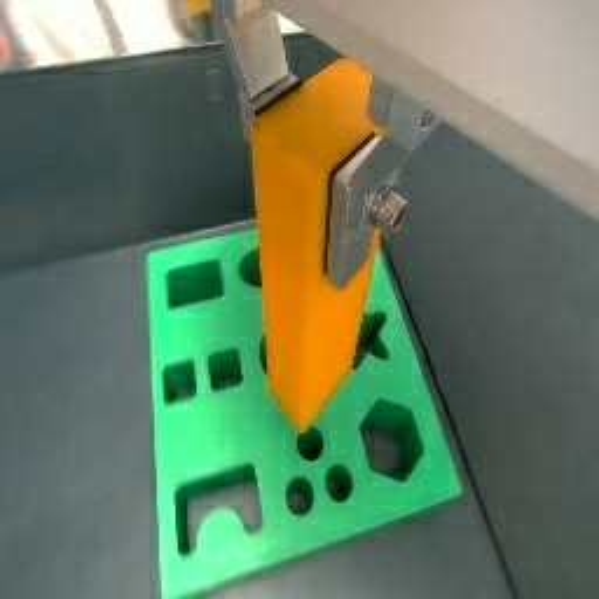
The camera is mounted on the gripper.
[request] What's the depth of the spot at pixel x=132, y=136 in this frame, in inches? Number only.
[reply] 14.3
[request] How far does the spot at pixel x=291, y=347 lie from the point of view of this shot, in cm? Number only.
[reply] 18.9
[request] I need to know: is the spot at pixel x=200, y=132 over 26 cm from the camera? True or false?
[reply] true
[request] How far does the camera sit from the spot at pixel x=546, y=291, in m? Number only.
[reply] 0.311
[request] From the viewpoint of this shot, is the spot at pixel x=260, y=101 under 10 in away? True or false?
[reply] true
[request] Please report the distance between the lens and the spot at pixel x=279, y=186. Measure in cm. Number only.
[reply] 13.0
